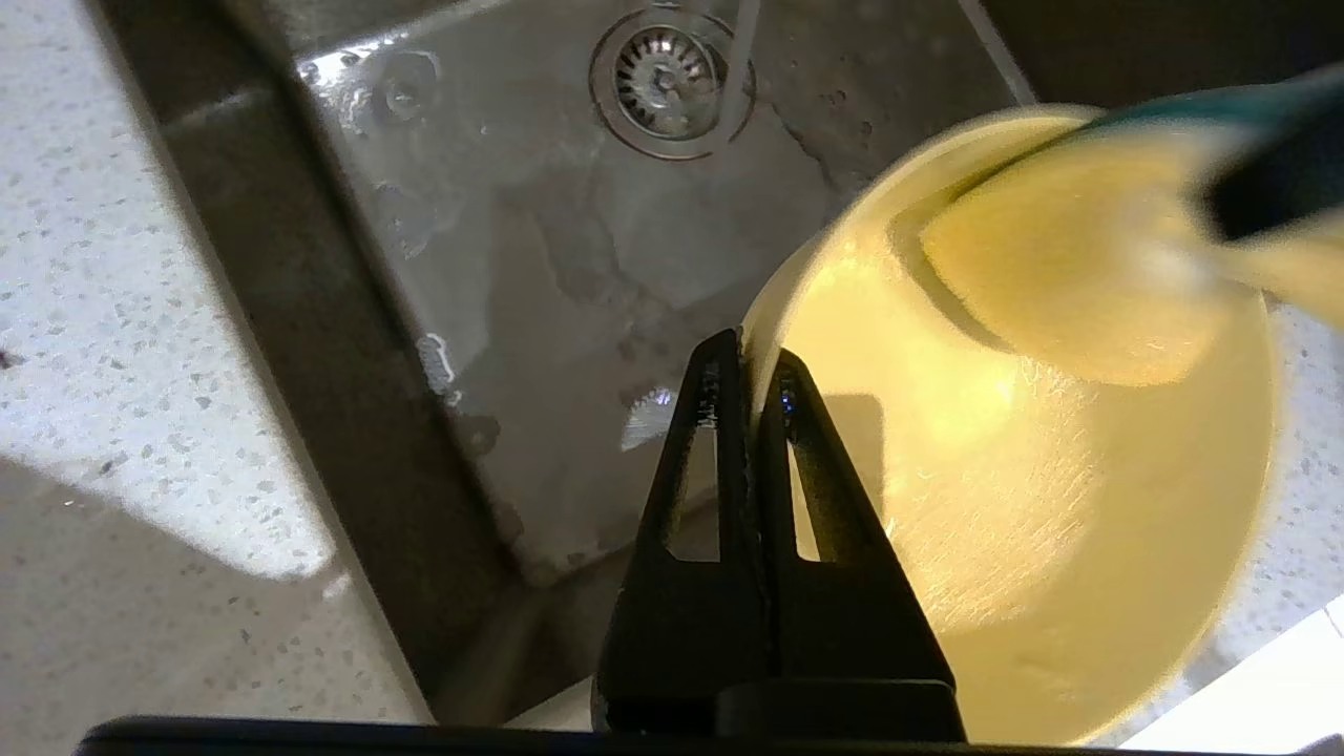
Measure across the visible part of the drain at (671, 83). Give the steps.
Real size ≈ 9.4 cm
Opposite edges: (590, 70), (720, 92)
Size in the image = sqrt((720 - 590)^2 + (92 - 70)^2) = 132 px
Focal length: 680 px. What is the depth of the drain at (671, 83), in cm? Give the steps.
Depth = focal length * real size / size in the image = 680 * 9.4 / 132 = 48.4 cm
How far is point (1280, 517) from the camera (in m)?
0.25
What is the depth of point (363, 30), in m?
0.45
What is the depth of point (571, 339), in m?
0.45
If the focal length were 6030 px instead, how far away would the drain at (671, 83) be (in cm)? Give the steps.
Depth = focal length * real size / size in the image = 6030 * 9.4 / 132 = 429.4 cm
